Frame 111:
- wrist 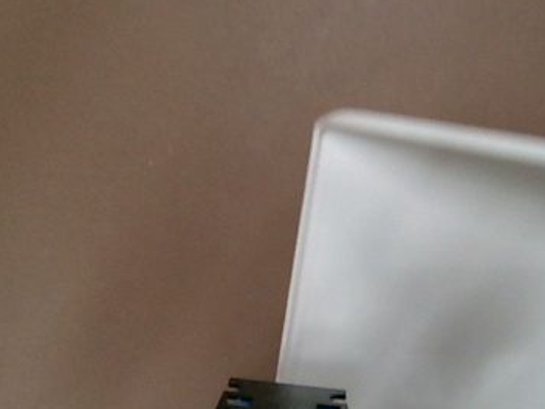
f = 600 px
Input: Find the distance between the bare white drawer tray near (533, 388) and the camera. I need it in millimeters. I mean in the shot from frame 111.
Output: 223
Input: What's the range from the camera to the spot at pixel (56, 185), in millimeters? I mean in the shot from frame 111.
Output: 313
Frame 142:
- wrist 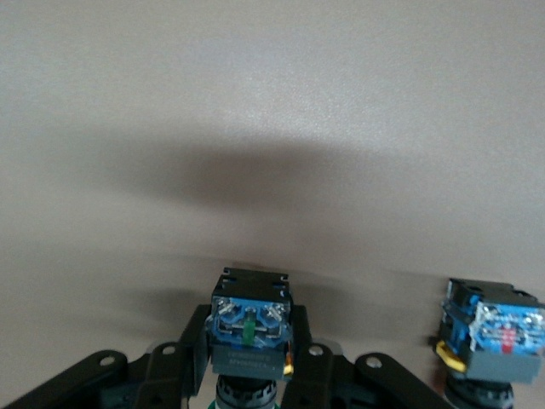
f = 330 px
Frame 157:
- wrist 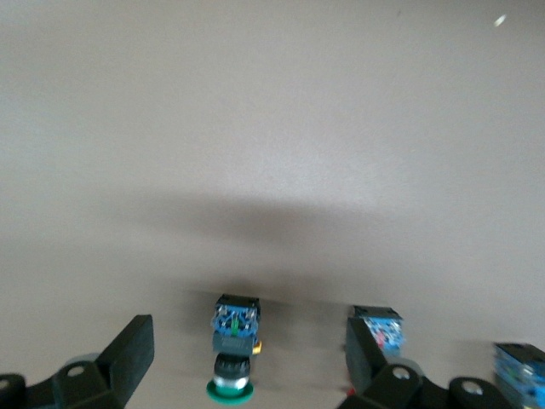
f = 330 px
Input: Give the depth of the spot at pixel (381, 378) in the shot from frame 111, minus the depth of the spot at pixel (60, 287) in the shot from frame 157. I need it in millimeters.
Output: -55
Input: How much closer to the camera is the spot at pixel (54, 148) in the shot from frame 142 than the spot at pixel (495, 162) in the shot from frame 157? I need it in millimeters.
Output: 104
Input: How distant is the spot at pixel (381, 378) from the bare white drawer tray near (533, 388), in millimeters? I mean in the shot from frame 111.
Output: 60
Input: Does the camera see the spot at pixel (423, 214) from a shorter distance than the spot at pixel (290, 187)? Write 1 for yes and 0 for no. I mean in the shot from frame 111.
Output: 1
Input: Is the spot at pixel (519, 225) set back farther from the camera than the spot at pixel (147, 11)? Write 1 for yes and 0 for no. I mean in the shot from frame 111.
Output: 0
